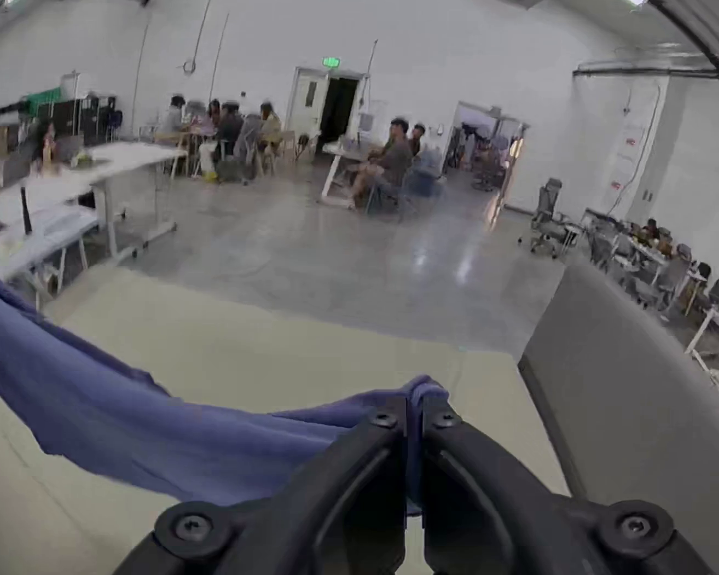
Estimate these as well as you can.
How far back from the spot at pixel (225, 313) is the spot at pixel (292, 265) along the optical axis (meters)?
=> The camera's distance to the spot at pixel (292, 265) is greater than its distance to the spot at pixel (225, 313) by 1.46 m.
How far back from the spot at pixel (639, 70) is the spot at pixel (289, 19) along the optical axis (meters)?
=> The camera's distance to the spot at pixel (289, 19) is greater than its distance to the spot at pixel (639, 70) by 2.06 m.
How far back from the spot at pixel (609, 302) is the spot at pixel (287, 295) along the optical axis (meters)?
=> The camera's distance to the spot at pixel (287, 295) is greater than its distance to the spot at pixel (609, 302) by 1.51 m.
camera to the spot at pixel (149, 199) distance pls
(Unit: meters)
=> Looking through the camera, the spot at pixel (149, 199) is about 3.22 m away.
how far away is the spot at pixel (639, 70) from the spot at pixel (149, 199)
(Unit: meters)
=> The estimated distance from the spot at pixel (639, 70) to the spot at pixel (149, 199) is 7.66 m.
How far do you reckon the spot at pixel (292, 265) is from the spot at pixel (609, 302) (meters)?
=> The distance from the spot at pixel (292, 265) to the spot at pixel (609, 302) is 2.30 m.
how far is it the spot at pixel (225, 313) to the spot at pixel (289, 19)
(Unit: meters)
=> Straight-line distance, the spot at pixel (225, 313) to the spot at pixel (289, 19): 6.84 m.
